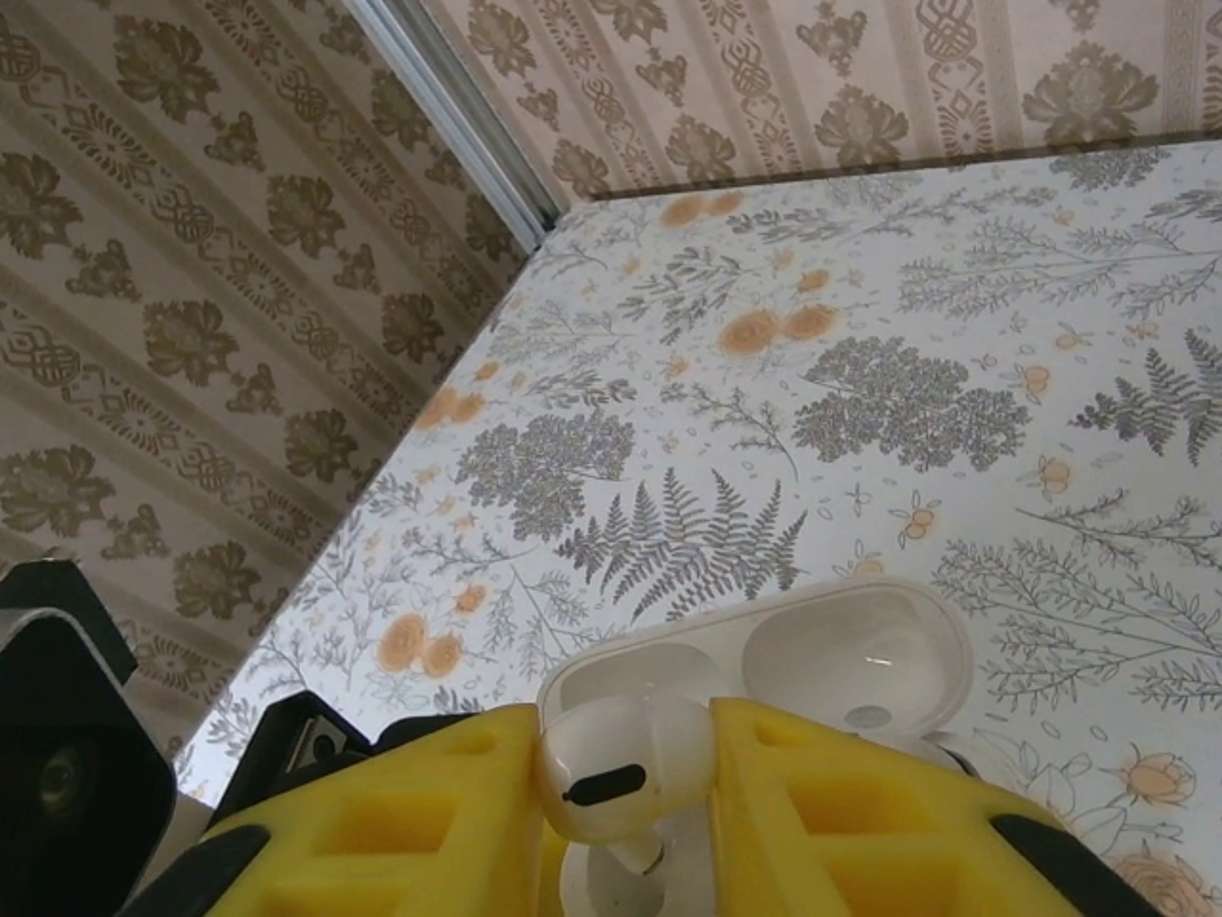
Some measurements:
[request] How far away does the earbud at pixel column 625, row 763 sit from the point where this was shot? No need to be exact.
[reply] ~0.08 m
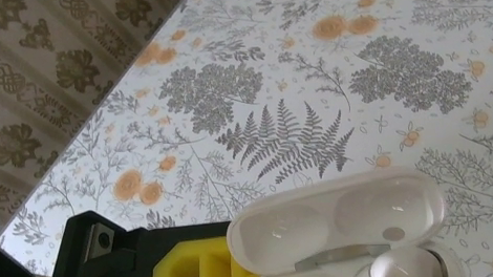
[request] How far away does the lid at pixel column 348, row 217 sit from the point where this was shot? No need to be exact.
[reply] ~0.11 m
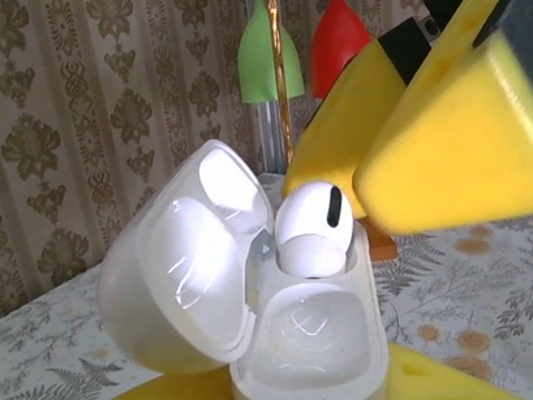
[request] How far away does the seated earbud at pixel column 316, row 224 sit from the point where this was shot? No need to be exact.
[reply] ~0.09 m
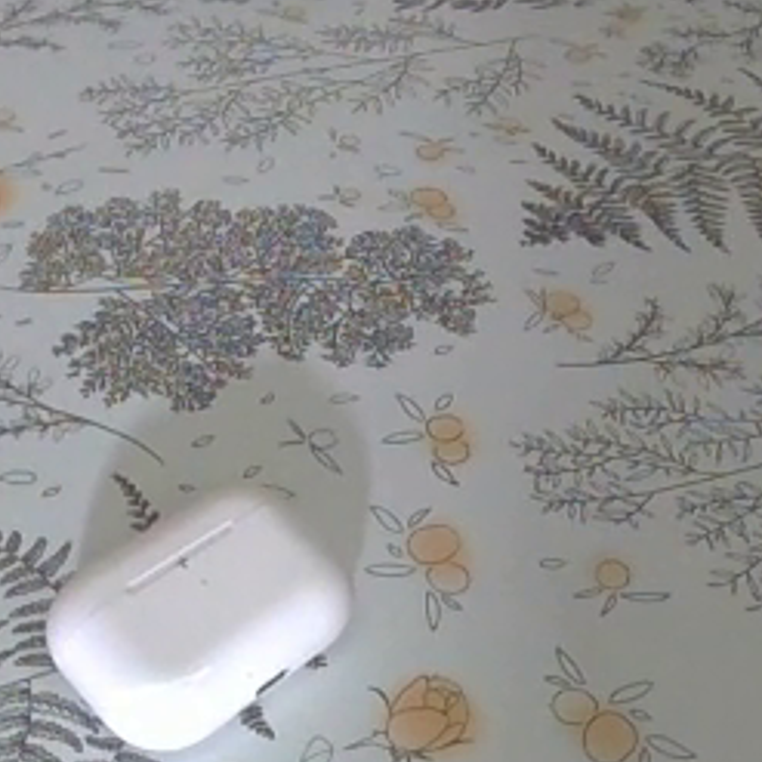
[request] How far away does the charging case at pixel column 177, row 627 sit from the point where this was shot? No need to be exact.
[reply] ~0.24 m
